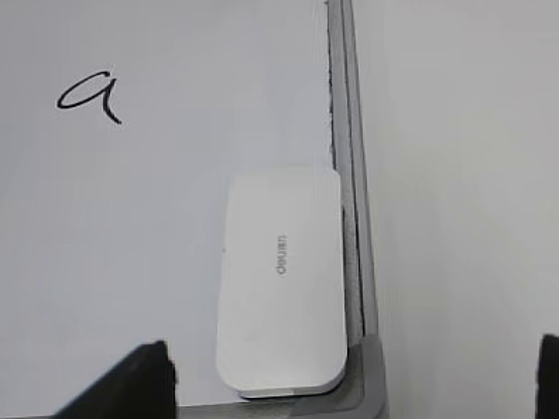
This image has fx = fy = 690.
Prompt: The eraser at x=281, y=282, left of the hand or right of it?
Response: left

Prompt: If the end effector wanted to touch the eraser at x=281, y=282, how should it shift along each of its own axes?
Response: 1.2 inches left / 3.3 inches down / 7.9 inches forward

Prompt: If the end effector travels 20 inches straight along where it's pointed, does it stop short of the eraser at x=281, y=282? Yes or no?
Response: no

